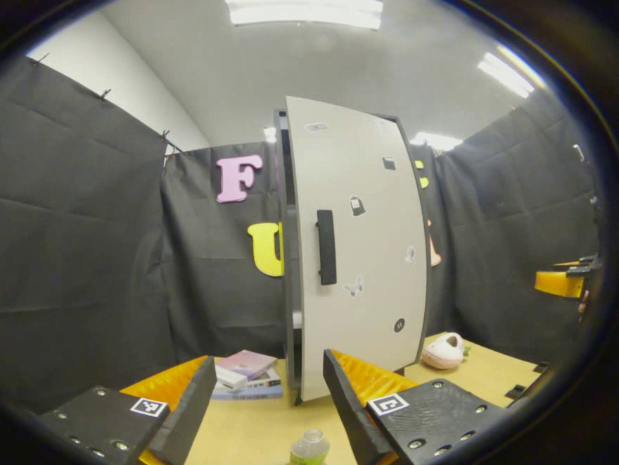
distance camera to the black handle @ (326, 246) - 42.3 cm
Distance (the black handle @ (326, 246), the spot at pixel (276, 244)) - 74.2 cm
depth difference (the spot at pixel (226, 72) farther than the spot at pixel (276, 244)) - 62.5 cm
the spot at pixel (133, 319) z distance from camera - 70.1 cm
the spot at pixel (145, 199) rearward offset from the spot at pixel (425, 308) - 41.7 cm
the spot at pixel (116, 96) depth - 92.7 cm
